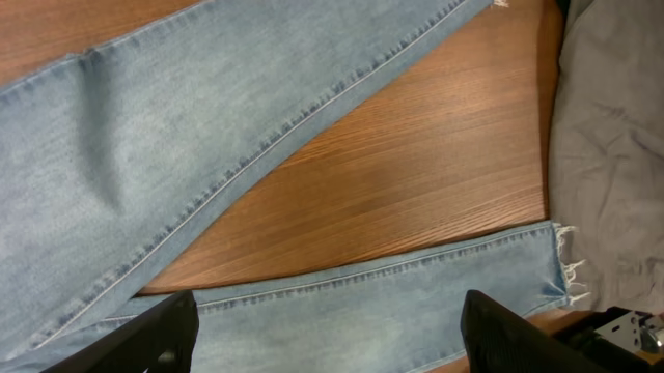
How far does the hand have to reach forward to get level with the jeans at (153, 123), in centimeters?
25 cm
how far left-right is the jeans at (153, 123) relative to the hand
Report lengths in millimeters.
176 mm to the left
